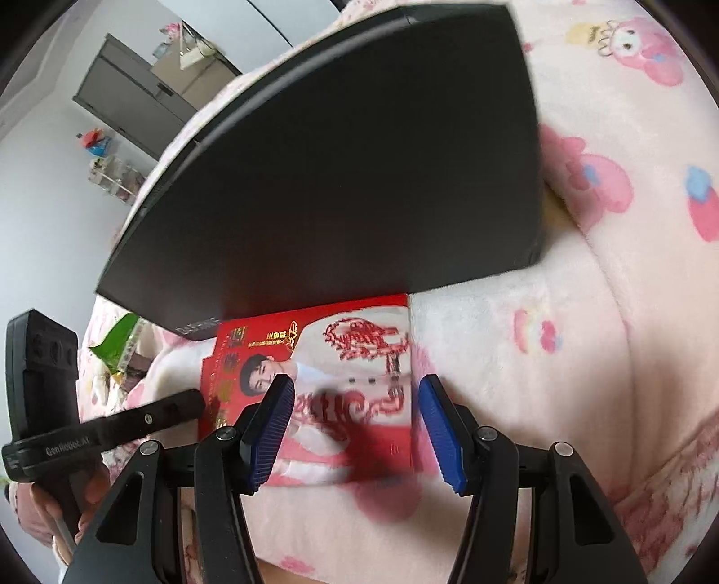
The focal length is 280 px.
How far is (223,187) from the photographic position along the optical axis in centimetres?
7.9

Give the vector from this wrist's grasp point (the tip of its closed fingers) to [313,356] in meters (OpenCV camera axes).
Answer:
(-0.023, -0.011, 0.014)

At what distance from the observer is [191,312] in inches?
6.57

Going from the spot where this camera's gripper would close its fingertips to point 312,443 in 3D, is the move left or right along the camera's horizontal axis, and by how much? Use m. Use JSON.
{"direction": "left", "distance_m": 0.023}

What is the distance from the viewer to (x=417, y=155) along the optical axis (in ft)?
0.226

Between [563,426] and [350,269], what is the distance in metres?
0.113

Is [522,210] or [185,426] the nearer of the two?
[522,210]

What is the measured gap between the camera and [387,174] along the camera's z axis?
0.076 m

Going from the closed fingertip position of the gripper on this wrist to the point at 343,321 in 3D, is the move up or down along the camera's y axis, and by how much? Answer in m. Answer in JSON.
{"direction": "up", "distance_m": 0.029}

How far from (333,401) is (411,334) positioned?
0.164ft

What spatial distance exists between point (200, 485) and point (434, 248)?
0.113 meters

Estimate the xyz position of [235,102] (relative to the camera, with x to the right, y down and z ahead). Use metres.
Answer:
(-0.133, -0.227, 0.224)

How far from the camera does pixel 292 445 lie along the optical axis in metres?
0.130

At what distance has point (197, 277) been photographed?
0.128m

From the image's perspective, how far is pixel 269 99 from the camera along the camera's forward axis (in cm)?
5.4

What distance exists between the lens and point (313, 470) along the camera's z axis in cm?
12.0

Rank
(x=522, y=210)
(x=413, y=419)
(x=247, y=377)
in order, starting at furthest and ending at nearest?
(x=247, y=377)
(x=413, y=419)
(x=522, y=210)

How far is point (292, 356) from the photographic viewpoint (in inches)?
5.85

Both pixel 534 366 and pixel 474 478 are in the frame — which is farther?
pixel 534 366

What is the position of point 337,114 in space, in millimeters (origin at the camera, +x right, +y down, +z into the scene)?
(-5, -49, 58)

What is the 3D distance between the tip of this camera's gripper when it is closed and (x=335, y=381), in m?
0.012

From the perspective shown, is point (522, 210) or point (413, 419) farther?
point (413, 419)

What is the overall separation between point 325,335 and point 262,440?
0.075 metres

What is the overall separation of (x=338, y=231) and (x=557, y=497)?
0.367 ft

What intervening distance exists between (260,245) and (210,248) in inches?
0.98

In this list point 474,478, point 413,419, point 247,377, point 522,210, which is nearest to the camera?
point 474,478

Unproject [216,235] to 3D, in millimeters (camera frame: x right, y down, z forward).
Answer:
(-57, -29, 100)
